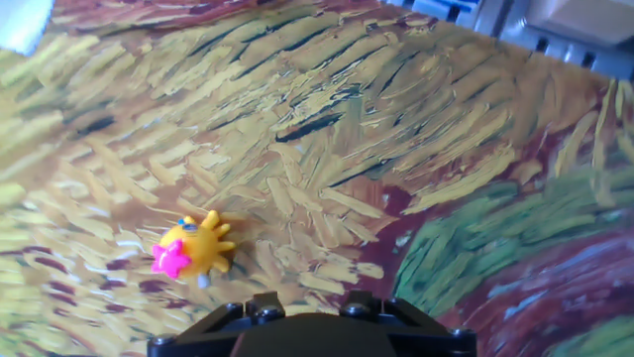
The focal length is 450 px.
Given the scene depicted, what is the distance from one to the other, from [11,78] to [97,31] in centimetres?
9.7

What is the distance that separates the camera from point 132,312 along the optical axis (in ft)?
1.363

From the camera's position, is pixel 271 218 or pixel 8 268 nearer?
pixel 271 218

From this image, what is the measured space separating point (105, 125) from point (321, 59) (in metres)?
0.209

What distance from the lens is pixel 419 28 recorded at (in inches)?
15.27

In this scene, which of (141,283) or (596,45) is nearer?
(596,45)

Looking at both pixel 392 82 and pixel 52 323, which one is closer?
pixel 392 82

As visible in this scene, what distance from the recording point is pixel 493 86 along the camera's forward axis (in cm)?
38.2

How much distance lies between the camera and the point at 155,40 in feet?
1.350

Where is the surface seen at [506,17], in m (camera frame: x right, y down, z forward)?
(0.159, -0.133, 0.382)

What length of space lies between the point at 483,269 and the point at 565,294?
2.67 inches

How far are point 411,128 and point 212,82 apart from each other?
184 millimetres

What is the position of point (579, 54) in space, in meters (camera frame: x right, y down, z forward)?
(0.216, -0.100, 0.375)

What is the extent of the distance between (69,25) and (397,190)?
339 millimetres

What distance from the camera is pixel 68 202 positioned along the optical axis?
422 mm

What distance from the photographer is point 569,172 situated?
0.375 m

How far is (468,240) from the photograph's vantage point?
1.256 ft

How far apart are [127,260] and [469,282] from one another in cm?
30.7

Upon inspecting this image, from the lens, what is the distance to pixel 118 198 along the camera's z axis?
1.369 ft

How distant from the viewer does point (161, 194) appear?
1.354ft

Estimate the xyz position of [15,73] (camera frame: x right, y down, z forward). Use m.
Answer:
(-0.289, -0.095, 0.426)
